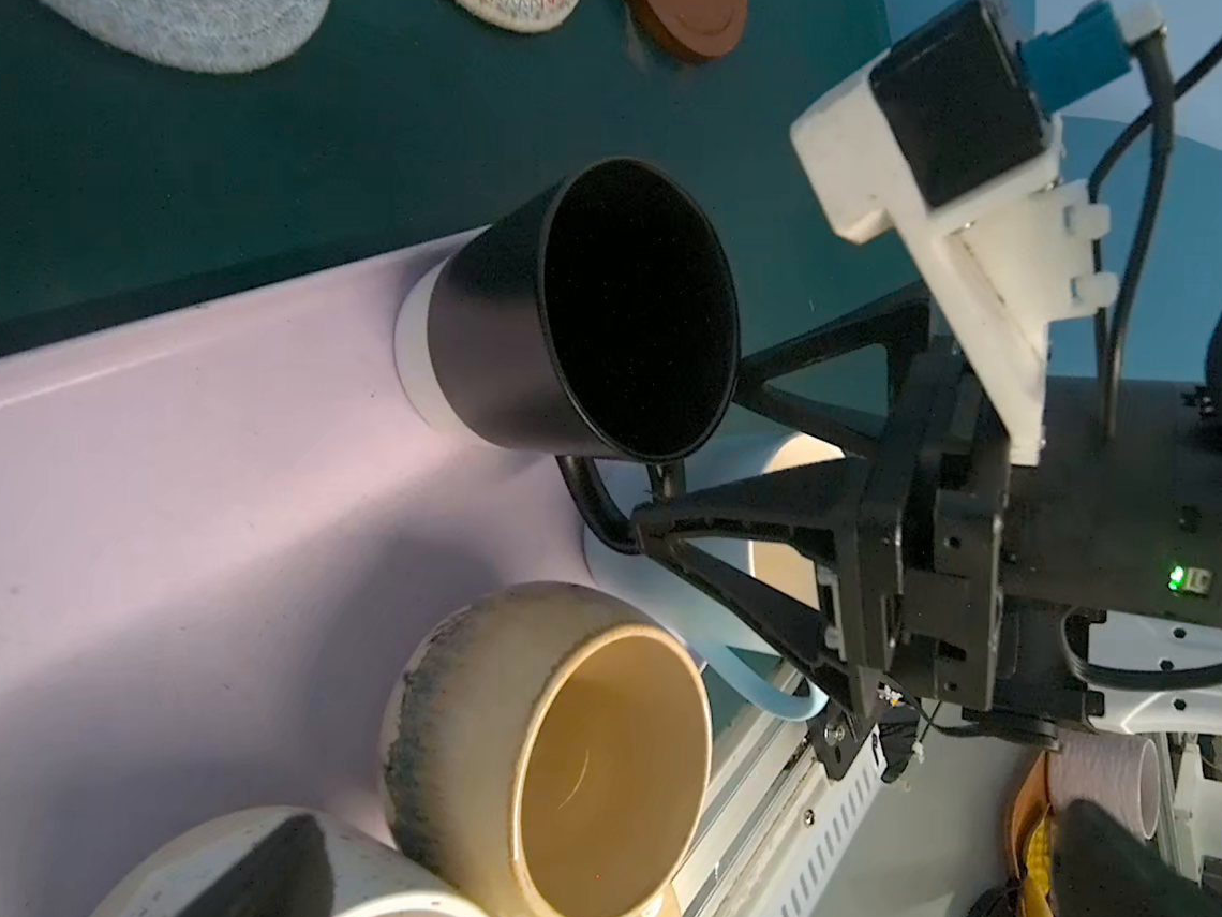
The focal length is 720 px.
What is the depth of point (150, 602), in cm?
20.6
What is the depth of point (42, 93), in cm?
19.5
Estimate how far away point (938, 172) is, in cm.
13.5
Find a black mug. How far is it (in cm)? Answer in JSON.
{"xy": [498, 337], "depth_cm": 21.0}
